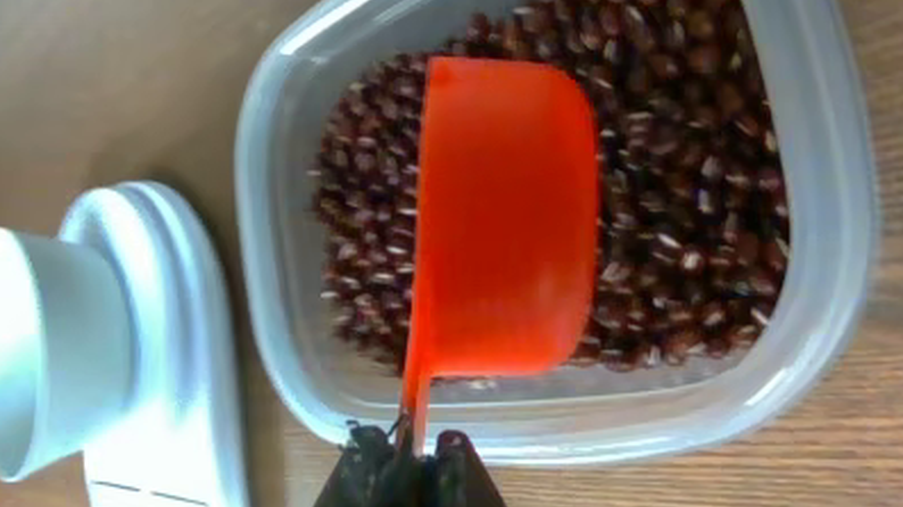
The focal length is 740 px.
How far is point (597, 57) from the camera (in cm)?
17.3
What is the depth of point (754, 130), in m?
0.15
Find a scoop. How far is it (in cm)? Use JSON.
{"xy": [508, 128], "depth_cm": 11.2}
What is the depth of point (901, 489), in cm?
16.7
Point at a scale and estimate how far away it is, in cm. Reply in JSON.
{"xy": [164, 462], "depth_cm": 36.5}
